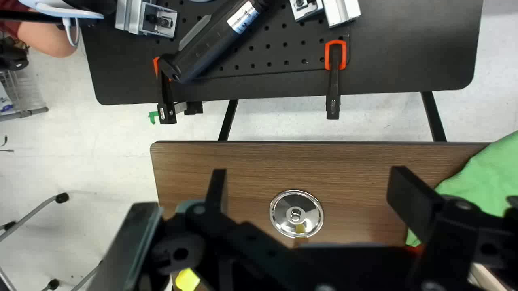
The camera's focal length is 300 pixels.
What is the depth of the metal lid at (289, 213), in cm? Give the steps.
Real size ~ 9.8 cm
Edge pixels: (269, 213), (323, 213)
Apparent size = 323 - 269 = 54 px
Distance = focal length * real size / apparent size = 300 * 9.8 / 54 = 54.4 cm
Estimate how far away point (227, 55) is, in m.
0.47
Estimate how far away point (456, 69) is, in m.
0.41
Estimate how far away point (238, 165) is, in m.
0.55
